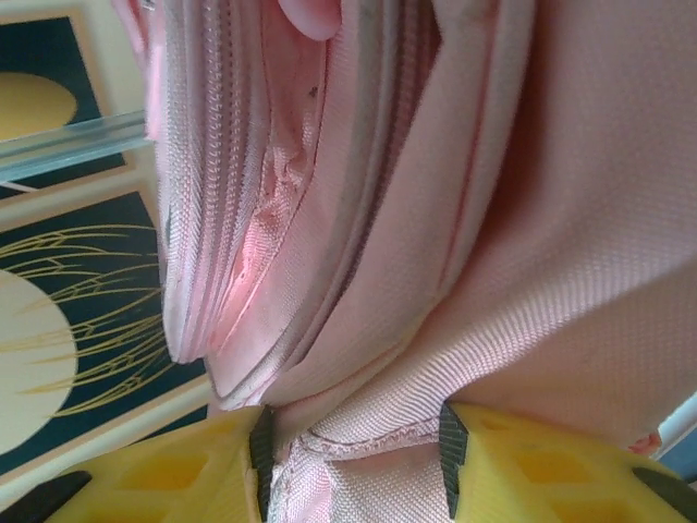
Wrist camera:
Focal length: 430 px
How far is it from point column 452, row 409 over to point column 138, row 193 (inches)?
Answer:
27.6in.
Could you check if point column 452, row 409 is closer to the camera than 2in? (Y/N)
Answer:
N.
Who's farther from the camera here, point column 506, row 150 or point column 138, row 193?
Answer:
Point column 138, row 193.
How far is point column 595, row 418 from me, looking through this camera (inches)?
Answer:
3.2in.
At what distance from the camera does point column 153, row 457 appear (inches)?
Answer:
2.7in.
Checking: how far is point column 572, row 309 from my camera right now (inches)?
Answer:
2.8in.
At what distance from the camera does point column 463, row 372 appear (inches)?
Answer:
3.2in.
